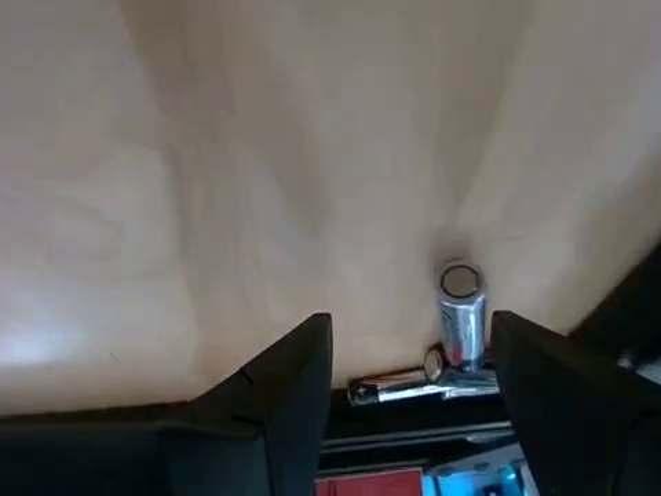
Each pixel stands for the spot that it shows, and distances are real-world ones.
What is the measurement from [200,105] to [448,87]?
0.040 metres

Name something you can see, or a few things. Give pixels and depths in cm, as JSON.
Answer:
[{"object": "silvery battery", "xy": [460, 316], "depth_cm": 11.8}]

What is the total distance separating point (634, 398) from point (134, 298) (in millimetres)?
110

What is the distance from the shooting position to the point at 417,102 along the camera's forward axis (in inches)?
2.93

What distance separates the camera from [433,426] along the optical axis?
0.596 ft

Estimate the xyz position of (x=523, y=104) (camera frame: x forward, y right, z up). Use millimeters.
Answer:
(76, 34, 25)

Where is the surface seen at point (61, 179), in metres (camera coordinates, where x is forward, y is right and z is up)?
(0.084, -0.048, 0.012)

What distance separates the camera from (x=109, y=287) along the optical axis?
112mm

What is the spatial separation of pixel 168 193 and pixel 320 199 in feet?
0.096

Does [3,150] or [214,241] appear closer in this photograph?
[3,150]

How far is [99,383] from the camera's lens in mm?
157

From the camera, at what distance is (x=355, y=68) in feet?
0.227

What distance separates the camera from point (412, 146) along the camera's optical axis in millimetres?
82

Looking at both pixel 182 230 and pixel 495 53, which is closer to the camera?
pixel 495 53

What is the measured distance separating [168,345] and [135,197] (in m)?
0.064

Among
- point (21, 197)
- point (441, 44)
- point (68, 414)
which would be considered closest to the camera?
point (441, 44)

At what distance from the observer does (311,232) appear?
0.100 meters

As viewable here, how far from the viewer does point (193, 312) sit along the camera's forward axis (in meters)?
0.124
